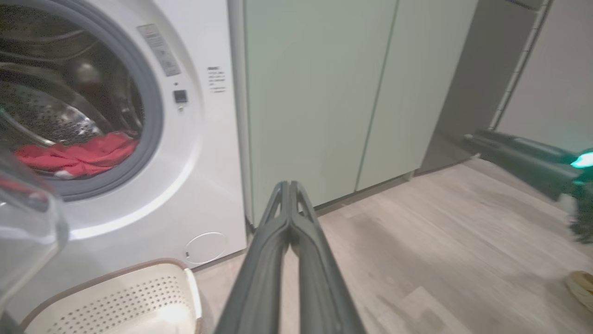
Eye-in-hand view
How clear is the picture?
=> The picture is bright but hazy and a little soft, with a washed-out look.
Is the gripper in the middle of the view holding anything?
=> No, nothing
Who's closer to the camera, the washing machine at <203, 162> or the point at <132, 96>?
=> point at <132, 96>
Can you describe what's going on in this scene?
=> A gripper points into a room with a wood-look floor, where a white front-loading washing machine stands open with red fabric inside. A cream basket with small holes sits in front of it, and pale green cabinet doors are beside it. On the right, a dark device with a glowing green light reaches into view.
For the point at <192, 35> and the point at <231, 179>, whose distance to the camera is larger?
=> point at <231, 179>
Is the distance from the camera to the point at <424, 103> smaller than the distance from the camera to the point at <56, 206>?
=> No
